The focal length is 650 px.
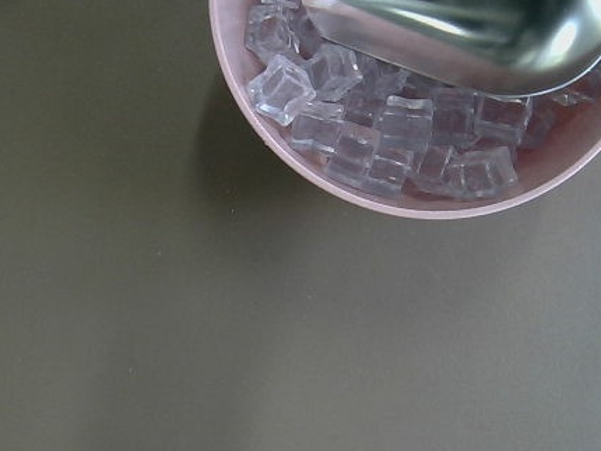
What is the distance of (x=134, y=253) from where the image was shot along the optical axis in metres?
0.373

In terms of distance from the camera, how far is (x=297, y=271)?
0.372m

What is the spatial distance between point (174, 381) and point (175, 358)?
0.013 meters

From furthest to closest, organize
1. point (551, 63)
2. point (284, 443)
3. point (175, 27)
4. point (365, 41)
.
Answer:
point (175, 27), point (284, 443), point (365, 41), point (551, 63)

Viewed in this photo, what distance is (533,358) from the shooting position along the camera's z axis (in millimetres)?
366

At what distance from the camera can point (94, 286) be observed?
37.1 centimetres

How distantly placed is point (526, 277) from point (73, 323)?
0.858 ft

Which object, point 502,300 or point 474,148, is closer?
point 474,148

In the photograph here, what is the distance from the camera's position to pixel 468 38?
0.286 meters

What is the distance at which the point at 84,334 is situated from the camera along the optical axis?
0.369 metres

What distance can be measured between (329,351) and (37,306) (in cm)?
16.9

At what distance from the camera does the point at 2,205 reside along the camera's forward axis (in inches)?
14.81

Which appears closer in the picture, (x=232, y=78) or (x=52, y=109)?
(x=232, y=78)

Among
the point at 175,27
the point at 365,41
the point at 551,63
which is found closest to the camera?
the point at 551,63

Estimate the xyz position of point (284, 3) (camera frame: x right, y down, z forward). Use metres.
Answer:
(-0.008, -0.108, 0.320)

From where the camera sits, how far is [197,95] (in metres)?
0.383

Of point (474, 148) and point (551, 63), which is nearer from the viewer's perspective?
point (551, 63)

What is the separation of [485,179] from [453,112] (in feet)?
0.126

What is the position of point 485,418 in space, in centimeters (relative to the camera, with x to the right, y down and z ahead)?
(10.5, 11.0, 36.2)

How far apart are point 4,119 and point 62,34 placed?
60 mm

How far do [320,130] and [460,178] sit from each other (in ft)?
0.239

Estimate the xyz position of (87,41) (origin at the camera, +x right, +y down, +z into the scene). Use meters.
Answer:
(-0.125, -0.108, 0.386)

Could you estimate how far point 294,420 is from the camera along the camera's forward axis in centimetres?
36.3
